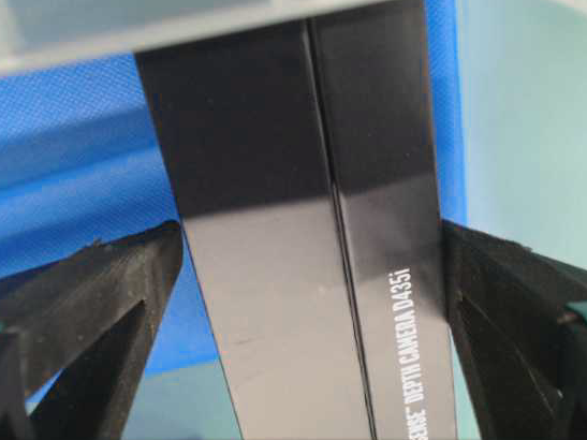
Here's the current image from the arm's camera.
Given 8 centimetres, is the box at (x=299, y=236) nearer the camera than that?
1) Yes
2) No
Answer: 2
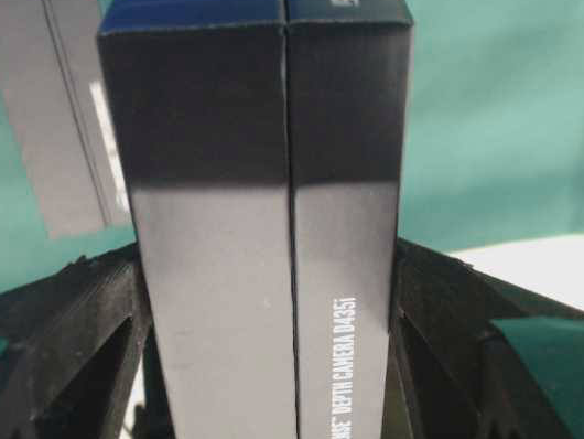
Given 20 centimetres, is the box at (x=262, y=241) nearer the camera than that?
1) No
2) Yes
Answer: 2
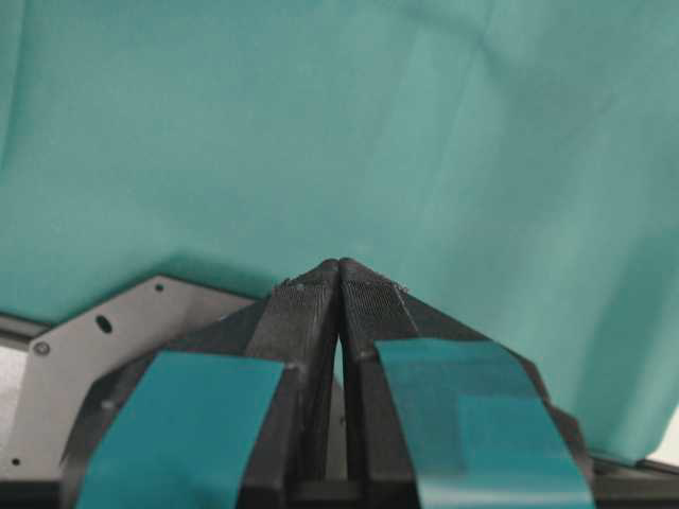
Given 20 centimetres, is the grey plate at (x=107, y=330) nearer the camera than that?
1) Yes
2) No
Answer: 2
